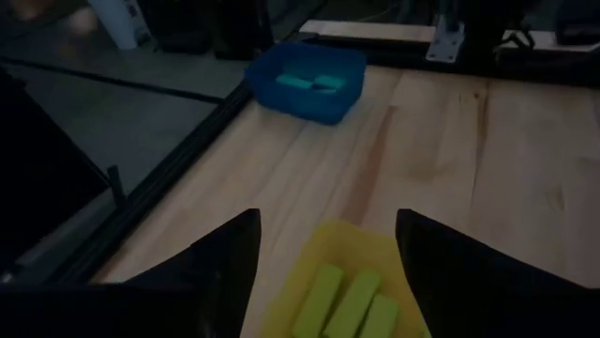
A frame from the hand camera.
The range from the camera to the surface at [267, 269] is 34.0 cm.
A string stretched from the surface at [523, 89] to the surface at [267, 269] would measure 48.6 cm.
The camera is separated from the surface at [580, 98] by 45.3 cm.
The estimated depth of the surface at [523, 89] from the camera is 48.5 cm.
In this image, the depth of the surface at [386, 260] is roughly 29.4 cm.
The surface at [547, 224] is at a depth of 32.8 cm.
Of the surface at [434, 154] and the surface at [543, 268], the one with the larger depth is the surface at [434, 154].
